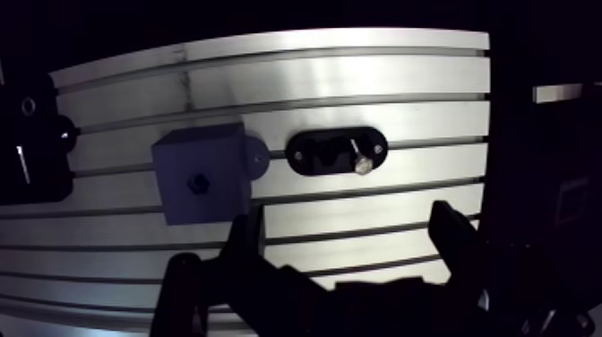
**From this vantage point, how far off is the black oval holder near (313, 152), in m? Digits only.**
0.339

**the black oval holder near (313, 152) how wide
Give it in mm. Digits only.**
46

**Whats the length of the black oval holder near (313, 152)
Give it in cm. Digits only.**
10.4

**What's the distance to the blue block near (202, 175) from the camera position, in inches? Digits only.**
11.4

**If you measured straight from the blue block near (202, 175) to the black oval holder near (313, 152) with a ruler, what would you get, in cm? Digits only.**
11.3

